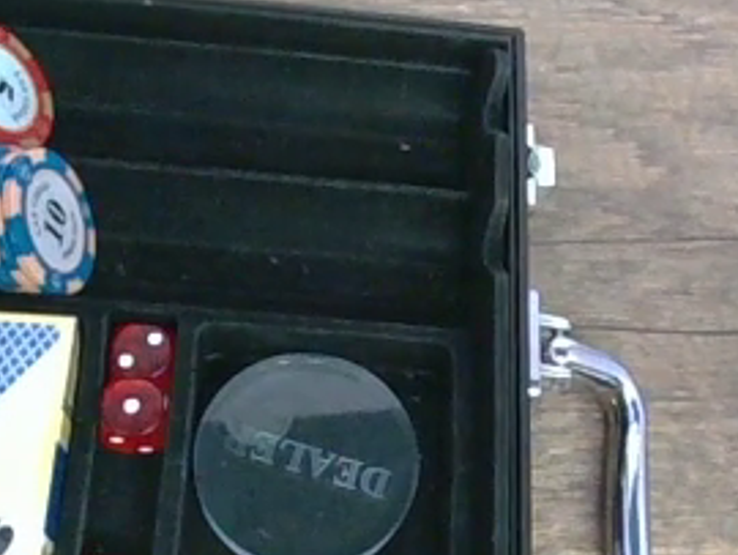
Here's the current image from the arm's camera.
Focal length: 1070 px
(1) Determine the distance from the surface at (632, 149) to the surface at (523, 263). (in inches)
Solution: 3.4 in
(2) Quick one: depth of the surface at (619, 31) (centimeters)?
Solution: 37.5 cm
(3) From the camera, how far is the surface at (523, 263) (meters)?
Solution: 0.292 m
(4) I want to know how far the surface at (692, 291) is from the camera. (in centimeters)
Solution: 33.3 cm
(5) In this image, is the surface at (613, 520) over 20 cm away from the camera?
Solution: yes
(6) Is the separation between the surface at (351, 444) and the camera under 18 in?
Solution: yes
